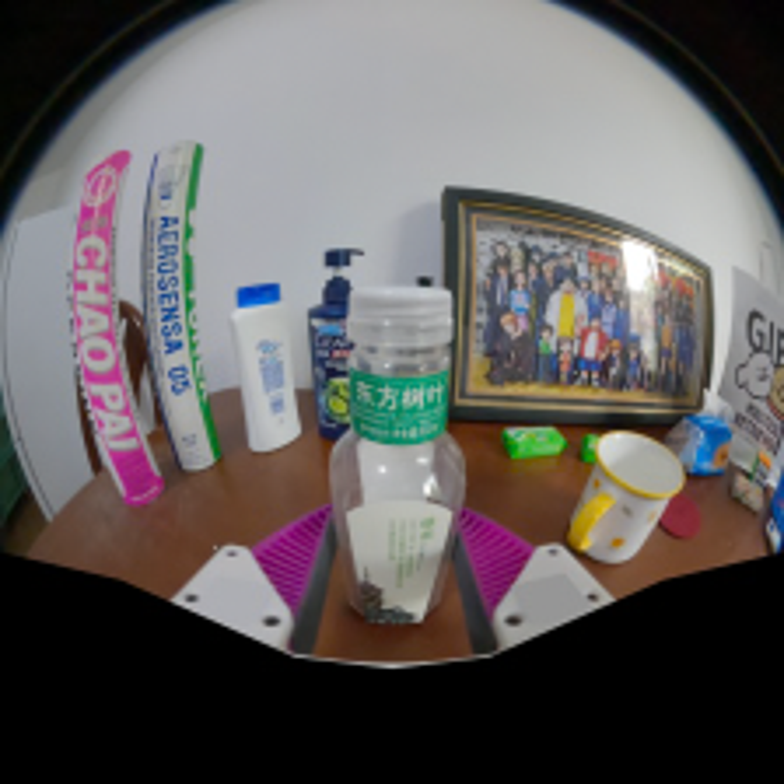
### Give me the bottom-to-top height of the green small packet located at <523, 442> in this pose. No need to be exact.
23 millimetres

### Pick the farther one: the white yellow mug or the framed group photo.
The framed group photo

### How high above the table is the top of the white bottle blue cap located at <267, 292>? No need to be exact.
197 millimetres

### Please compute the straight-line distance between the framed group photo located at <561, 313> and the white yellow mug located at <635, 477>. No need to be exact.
267 millimetres

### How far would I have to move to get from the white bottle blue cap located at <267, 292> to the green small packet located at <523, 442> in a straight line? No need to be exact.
346 millimetres

